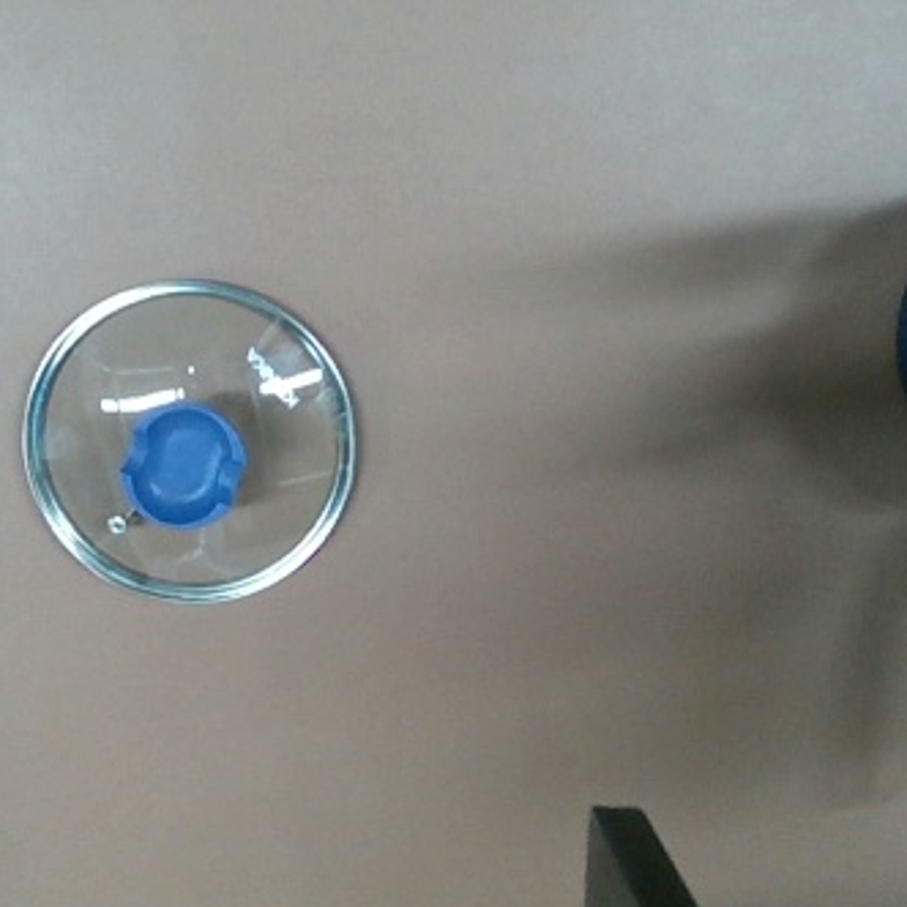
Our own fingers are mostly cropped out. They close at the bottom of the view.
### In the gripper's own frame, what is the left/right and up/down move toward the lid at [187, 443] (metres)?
left: 0.066 m, then up: 0.043 m

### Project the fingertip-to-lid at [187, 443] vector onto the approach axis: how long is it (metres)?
around 0.348 m

